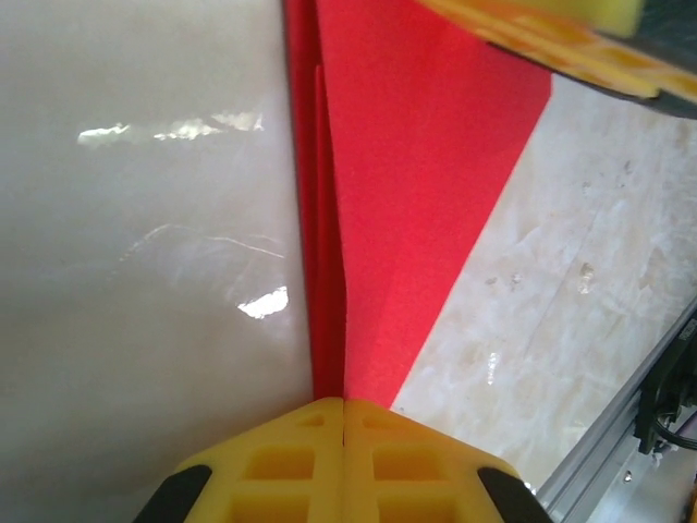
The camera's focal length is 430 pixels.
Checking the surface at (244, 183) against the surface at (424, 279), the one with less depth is the surface at (244, 183).
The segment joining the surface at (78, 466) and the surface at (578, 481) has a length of 0.281 meters.
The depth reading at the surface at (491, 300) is 0.138 meters.
